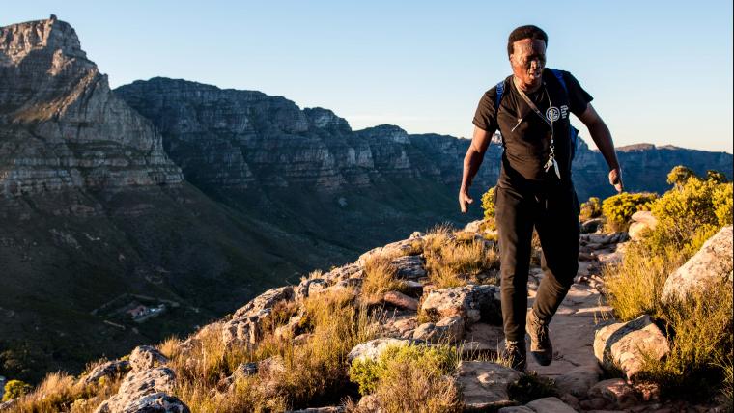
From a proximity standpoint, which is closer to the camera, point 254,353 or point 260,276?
point 254,353

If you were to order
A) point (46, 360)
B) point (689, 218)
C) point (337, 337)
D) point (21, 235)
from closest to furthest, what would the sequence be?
point (337, 337)
point (689, 218)
point (46, 360)
point (21, 235)

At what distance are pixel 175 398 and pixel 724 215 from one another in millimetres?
8222

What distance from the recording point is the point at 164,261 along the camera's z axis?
78.8 m

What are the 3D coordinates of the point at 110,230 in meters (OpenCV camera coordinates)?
(-39.79, 3.67, 78.31)

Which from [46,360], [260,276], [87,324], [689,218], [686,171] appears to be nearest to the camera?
[689,218]

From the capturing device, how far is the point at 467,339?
4934mm

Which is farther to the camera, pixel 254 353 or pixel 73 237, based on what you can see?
pixel 73 237

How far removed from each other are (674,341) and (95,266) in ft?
249

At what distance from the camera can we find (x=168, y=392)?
4.19m

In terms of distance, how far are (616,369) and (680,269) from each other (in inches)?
62.0

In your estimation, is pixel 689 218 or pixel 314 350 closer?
pixel 314 350

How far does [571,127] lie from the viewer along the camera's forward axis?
12.5ft

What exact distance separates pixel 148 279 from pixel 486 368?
77063mm

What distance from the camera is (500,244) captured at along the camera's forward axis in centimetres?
397

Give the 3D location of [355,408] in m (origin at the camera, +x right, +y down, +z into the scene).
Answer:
(-0.07, 1.25, 3.11)

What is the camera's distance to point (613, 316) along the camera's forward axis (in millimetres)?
5203

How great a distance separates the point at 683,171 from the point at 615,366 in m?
20.3

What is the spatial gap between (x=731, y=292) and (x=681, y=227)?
5204mm

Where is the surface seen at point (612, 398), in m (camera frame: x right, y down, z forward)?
(1.68, 1.31, 3.44)

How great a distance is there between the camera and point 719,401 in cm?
311

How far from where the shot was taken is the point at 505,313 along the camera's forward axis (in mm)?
3967

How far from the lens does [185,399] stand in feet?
12.7
